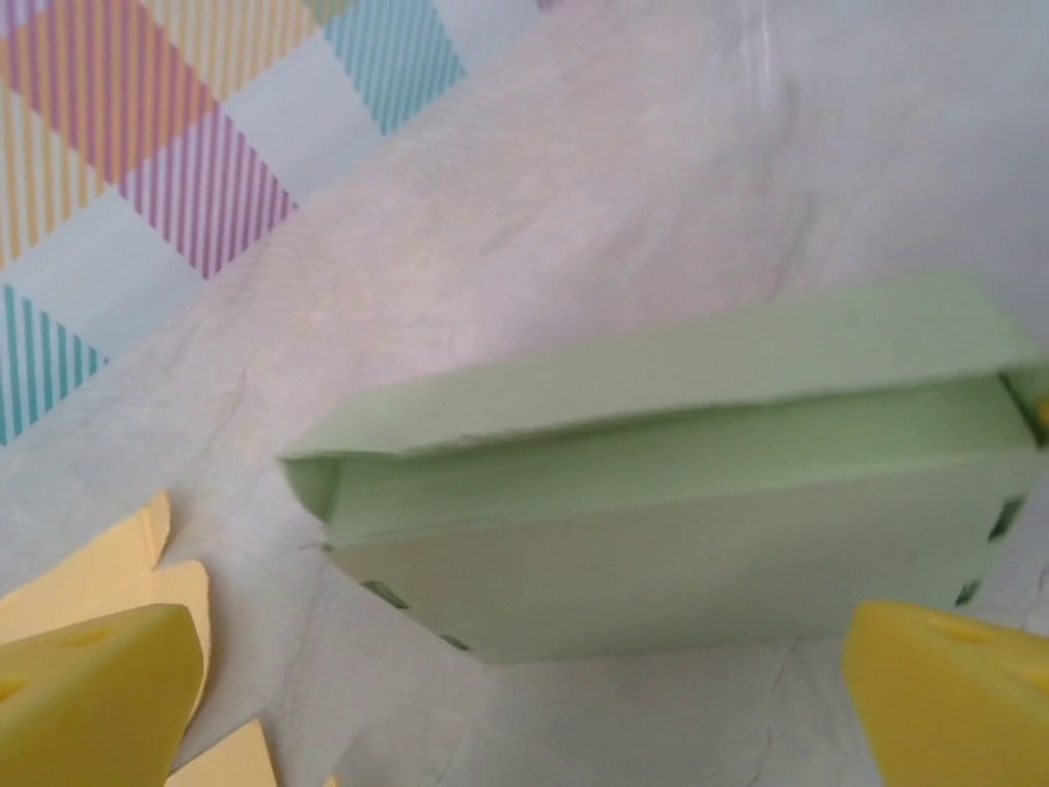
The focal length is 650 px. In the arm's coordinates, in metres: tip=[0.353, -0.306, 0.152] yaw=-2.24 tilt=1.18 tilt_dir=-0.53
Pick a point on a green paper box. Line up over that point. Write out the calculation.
Green paper box: at (689, 494)
Spot straight below the gripper: (661, 785)
Offset right in the image ≈ 0.027 m
Offset up in the image ≈ 0.034 m
Image right, in the arm's axes = (cos(yaw), sin(yaw)) = (cos(-2.24), sin(-2.24)) = (-0.620, -0.784)
Image up, in the arm's axes = (-sin(yaw), cos(yaw)) = (0.784, -0.620)
Move = offset right · image right + offset up · image up = 0.027 · (-0.620, -0.784) + 0.034 · (0.784, -0.620) = (0.010, -0.042) m
New position = tip + move = (0.353, -0.306) + (0.010, -0.042) = (0.363, -0.348) m
Distance to move = √(0.010² + (-0.042)²) = 0.043 m
Already lined up (within 0.02 m)? 0.043 ≥ 0.02, so no
